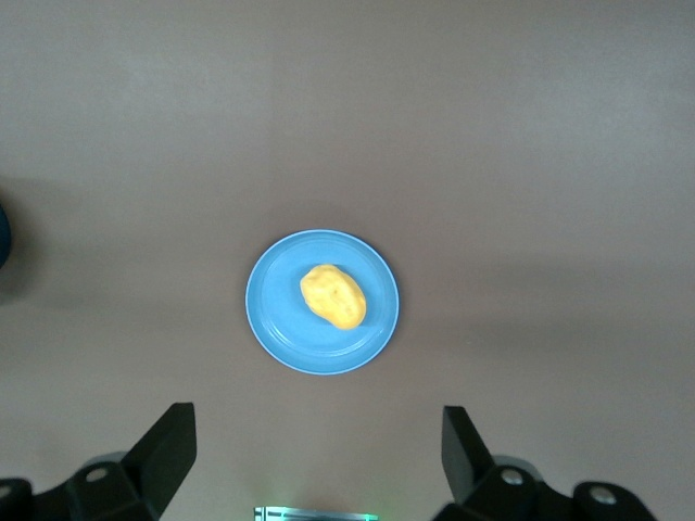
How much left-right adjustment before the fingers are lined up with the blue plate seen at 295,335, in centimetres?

5.9 cm left, approximately.

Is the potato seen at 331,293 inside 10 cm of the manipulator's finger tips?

No.

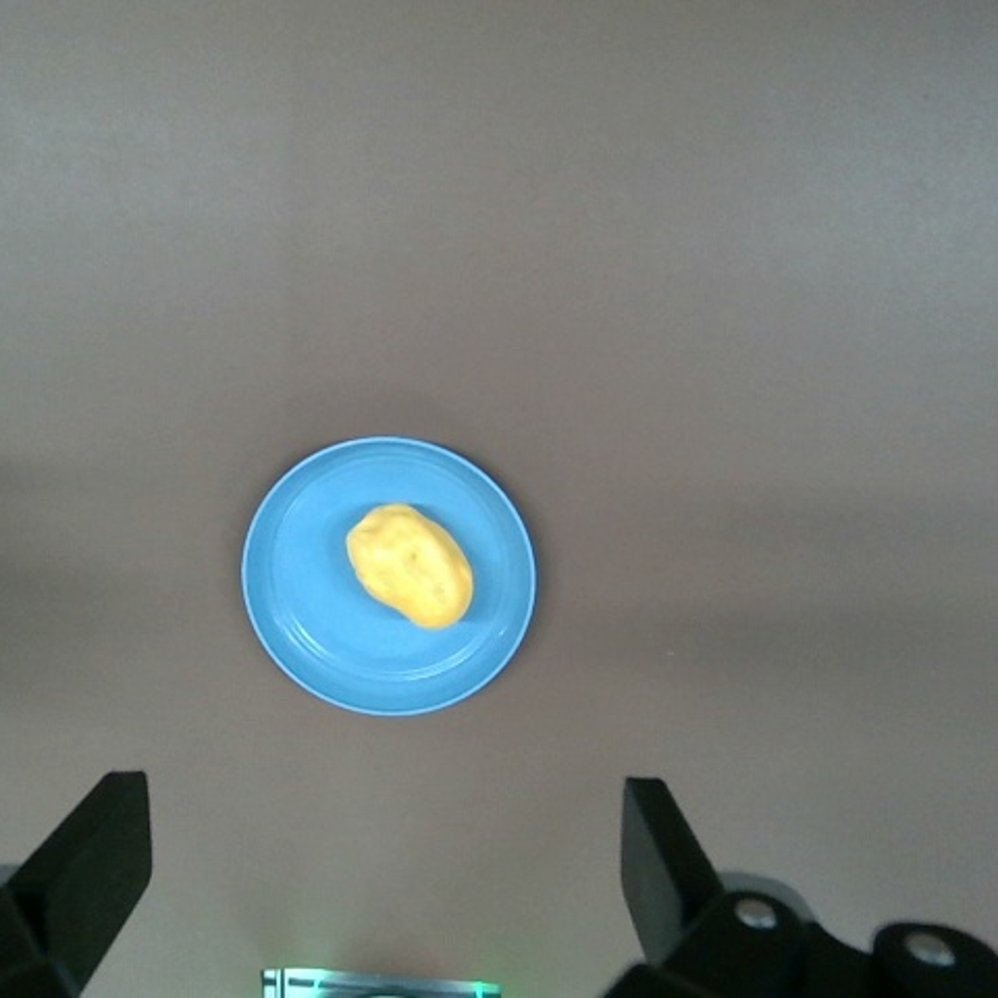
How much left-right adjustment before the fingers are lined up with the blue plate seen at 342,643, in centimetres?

5.9 cm left, approximately.

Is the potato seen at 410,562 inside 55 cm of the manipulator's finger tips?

Yes.

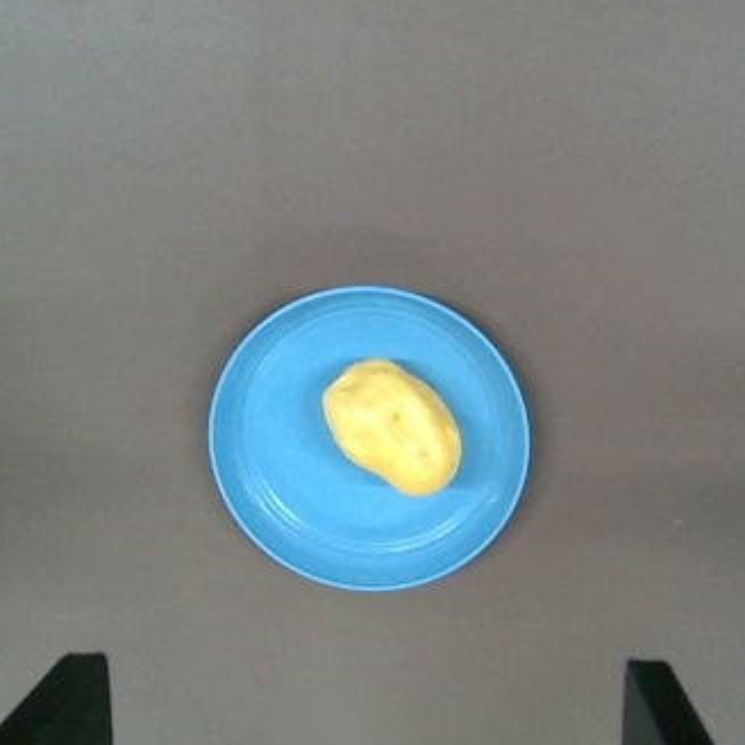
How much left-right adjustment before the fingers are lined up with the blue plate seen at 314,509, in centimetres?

6.2 cm left, approximately.

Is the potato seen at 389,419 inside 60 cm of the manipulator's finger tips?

Yes.

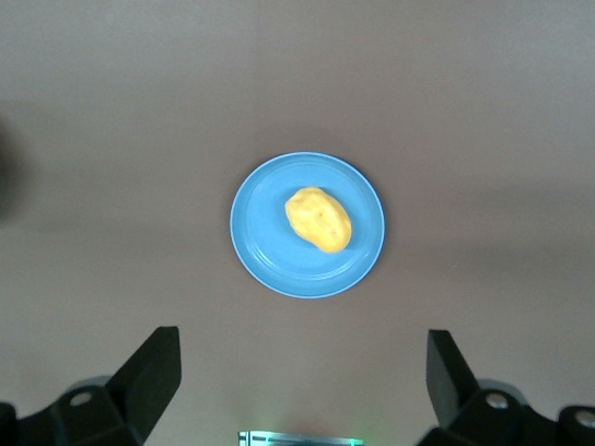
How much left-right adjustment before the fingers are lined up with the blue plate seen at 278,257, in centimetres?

6.2 cm left, approximately.

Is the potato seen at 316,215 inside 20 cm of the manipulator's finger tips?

No.

